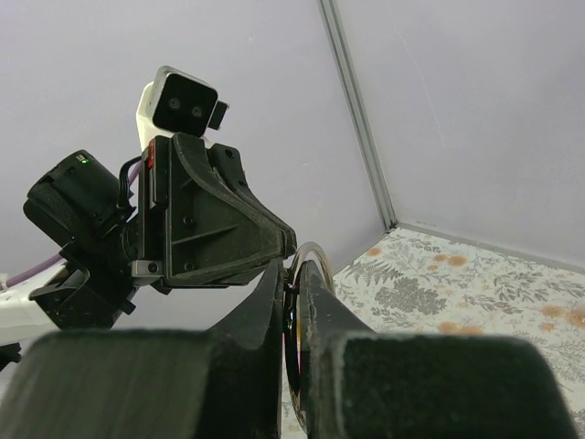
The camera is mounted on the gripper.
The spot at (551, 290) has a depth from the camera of 0.641 meters.
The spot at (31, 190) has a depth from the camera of 0.267 meters.
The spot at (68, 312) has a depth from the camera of 0.304 meters.
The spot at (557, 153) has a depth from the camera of 0.610 meters.
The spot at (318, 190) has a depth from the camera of 0.933 meters.
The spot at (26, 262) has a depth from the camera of 0.640 meters.
